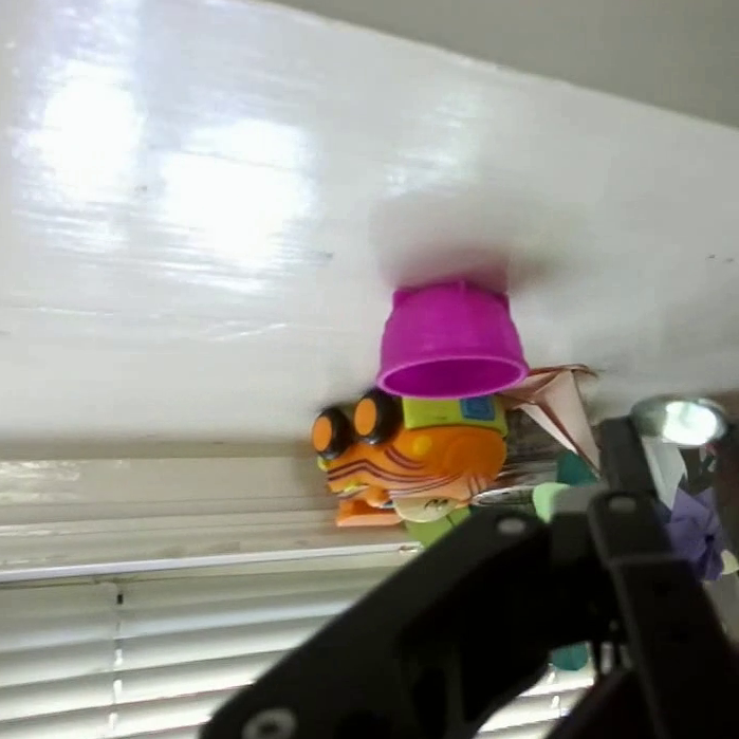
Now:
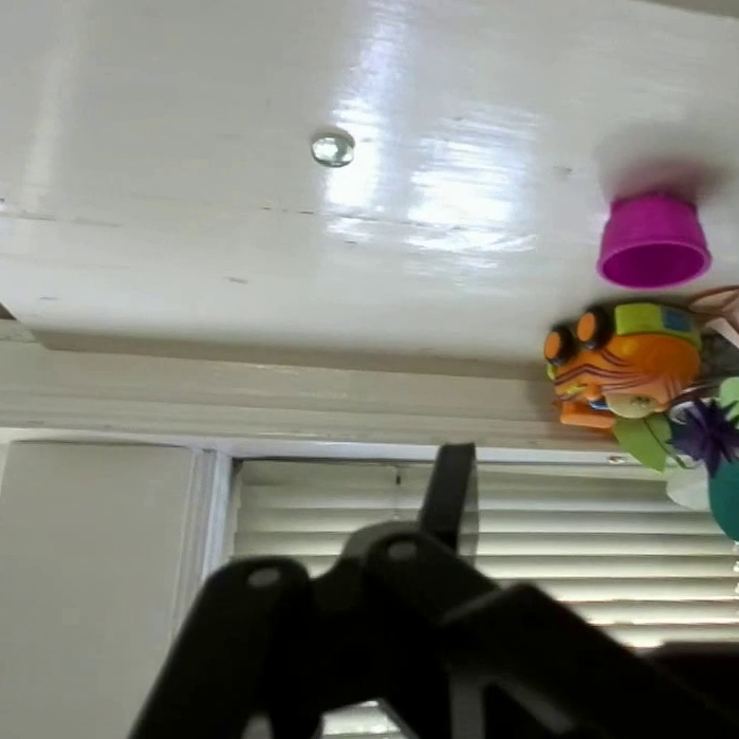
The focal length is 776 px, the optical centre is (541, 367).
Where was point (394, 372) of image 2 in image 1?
[109, 461]
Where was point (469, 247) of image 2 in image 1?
[192, 336]
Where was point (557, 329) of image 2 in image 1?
[329, 413]
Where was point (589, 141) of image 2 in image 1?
[358, 222]
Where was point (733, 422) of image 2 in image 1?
hidden
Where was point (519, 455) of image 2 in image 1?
[286, 555]
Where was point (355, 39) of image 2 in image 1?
out of view
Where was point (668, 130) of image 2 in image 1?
[472, 214]
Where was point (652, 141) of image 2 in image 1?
[450, 225]
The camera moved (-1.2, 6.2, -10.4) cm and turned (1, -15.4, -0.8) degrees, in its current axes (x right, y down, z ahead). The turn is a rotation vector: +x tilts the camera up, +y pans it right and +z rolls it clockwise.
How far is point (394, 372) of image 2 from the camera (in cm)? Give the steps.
In image 1: (109, 461)
Lens distortion: small
Corrected for the turn = (109, 461) rotated by (-1, 15.4, 0.8) degrees = (350, 461)
Parallax in y = 461 - 372 = 89 px
Pixels from centre = 461 - 367 = 94 px
Depth = (focal length × move down - pixels from centre × move ahead) / parallax = (776 × 6.2 - 94 × (-10.4)) / 89 = (4811.2 - (-977.6)) / 89 = 5788.8 / 89 = 65.0 cm
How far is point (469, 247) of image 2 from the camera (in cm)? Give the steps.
In image 1: (192, 336)
Lens distortion: small
Corrected for the turn = (192, 336) rotated by (-1, 15.4, 0.8) degrees = (421, 348)
Parallax in y = 348 - 247 = 101 px
Pixels from centre = 348 - 367 = -19 px
Depth = (focal length × move down - pixels from centre × move ahead) / parallax = (776 × 6.2 - (-19) × (-10.4)) / 101 = (4811.2 - 197.6) / 101 = 4613.6 / 101 = 45.7 cm
